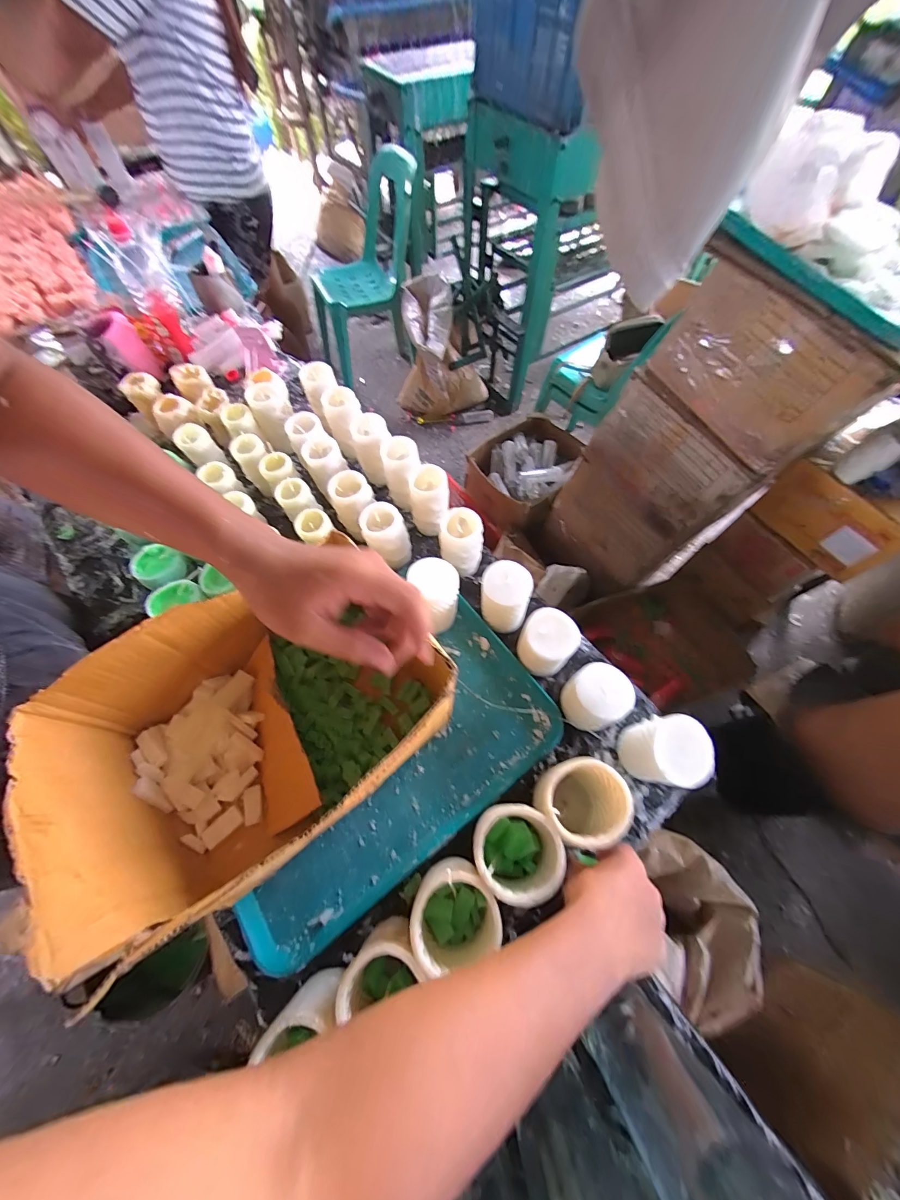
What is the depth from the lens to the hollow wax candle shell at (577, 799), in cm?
45.3
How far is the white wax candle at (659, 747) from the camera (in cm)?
48.2
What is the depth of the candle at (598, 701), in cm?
51.0
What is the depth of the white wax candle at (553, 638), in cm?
53.6
